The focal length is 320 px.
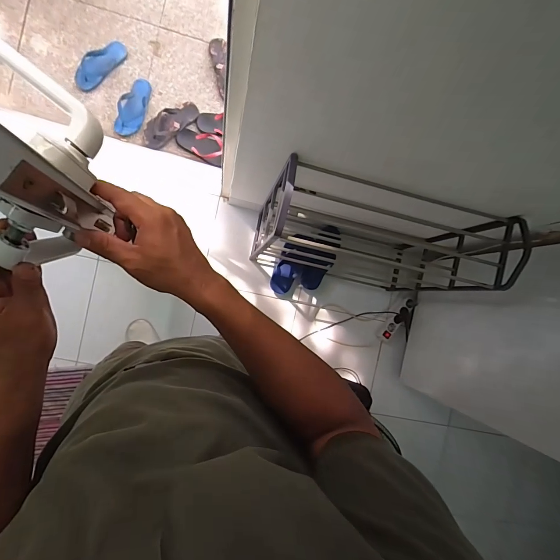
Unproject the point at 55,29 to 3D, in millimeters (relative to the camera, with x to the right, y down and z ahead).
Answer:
(-895, -985, 1302)

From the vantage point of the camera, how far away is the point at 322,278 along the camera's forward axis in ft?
4.390

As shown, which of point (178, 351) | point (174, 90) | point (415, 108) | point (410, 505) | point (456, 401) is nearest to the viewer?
point (410, 505)

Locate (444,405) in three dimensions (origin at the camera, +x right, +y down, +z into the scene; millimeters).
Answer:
(659, 513, 1317)

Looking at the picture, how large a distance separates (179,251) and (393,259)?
121.2 cm

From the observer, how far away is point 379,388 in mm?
1607

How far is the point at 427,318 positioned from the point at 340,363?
0.388 metres

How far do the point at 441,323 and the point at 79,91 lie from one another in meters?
1.700

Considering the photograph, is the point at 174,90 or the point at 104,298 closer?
the point at 104,298

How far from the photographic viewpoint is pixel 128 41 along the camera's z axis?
1.349 m

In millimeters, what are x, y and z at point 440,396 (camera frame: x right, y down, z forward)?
(643, 475, 1316)

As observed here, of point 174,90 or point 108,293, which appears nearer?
point 108,293

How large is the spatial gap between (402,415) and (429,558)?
1.492 m

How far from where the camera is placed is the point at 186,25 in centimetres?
137.5

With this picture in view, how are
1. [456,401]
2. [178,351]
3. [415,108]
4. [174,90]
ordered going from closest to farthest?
[178,351], [415,108], [456,401], [174,90]

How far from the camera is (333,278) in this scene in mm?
1368

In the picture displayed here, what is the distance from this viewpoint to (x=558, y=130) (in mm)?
863

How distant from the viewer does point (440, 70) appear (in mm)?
763

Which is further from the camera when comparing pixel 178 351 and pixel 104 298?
pixel 104 298

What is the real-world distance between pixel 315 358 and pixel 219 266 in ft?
3.285

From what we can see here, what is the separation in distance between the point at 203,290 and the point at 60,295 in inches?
44.00

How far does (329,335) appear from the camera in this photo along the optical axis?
138.1 cm

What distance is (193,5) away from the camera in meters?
1.376
